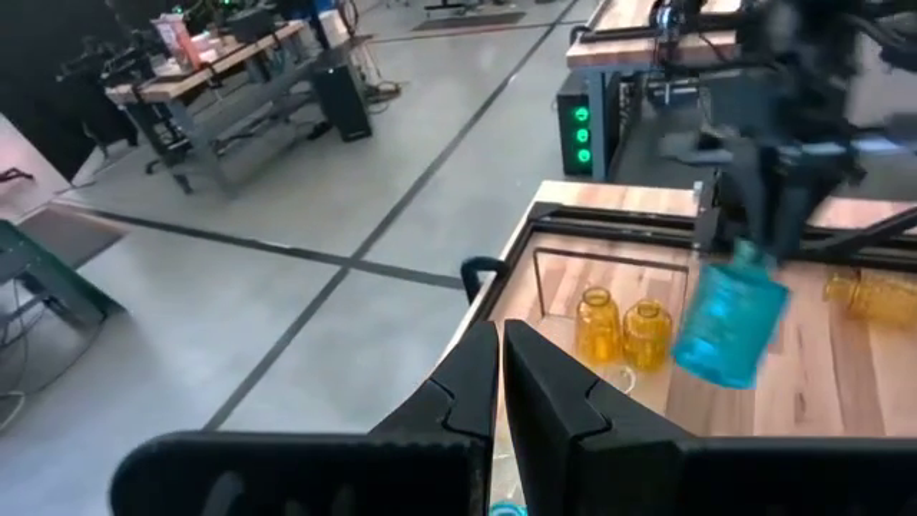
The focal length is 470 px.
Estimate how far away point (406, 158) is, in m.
3.29
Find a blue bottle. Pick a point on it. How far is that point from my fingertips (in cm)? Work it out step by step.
Where the fingertips would meet: at (504, 342), depth ~ 11.0 cm
Blue bottle: at (740, 298), depth ~ 32.7 cm
Forward = object depth - fingertip depth = 32.7 - 11.0 = 21.7 cm
Right of the fingertips ~ 18.7 cm
Down from the fingertips ~ 0.7 cm
Straight-line distance = sqrt(forward**2 + right**2 + down**2) = sqrt(21.7**2 + 18.7**2 + 0.7**2) = 28.7 cm
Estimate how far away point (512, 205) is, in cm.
257.4
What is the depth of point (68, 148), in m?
3.97
